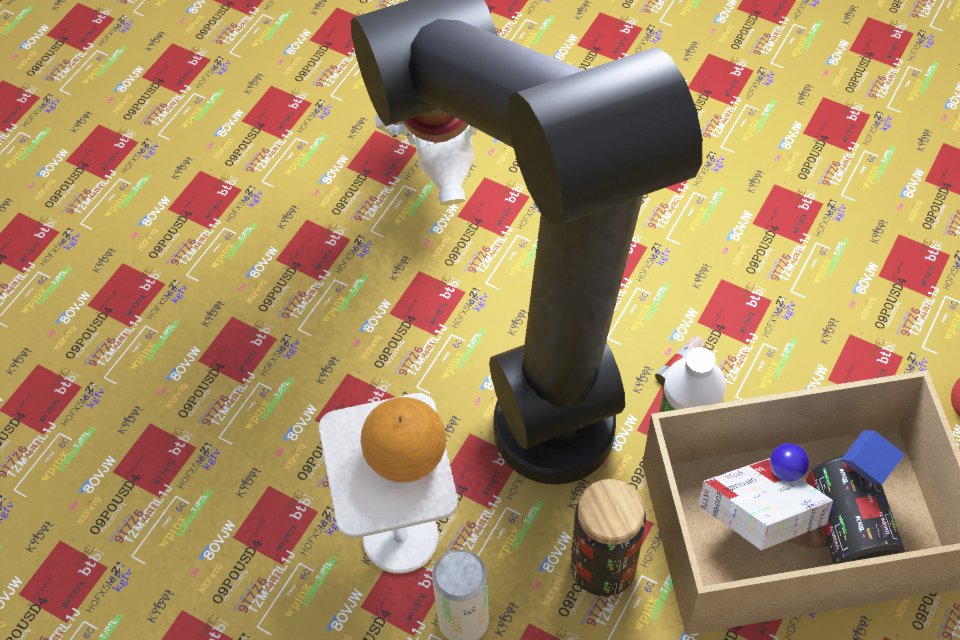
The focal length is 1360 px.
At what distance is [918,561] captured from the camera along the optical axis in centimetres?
134.9

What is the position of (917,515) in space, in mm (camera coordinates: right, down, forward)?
(476, 213, 1486)

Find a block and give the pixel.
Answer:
(872, 457)

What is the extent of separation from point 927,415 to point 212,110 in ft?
3.239

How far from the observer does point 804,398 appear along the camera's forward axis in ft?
4.731

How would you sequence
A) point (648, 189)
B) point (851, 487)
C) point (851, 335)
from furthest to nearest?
1. point (851, 335)
2. point (851, 487)
3. point (648, 189)

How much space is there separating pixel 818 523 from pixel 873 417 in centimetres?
16.3

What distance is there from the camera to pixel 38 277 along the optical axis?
1.683 m

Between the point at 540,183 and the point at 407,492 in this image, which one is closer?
the point at 540,183

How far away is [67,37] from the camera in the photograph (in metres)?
1.897

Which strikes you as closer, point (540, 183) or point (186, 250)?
point (540, 183)

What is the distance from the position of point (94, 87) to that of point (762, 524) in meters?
1.072

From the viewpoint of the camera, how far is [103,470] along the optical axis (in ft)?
5.054

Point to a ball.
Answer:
(789,462)

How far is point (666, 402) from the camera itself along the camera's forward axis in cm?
147.0

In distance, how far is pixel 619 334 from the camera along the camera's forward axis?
162.0cm

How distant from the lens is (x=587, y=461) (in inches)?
58.84

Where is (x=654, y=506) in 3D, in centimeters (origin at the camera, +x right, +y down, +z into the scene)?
(19.1, 20.4, 149.1)

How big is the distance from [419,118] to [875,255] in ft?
2.048
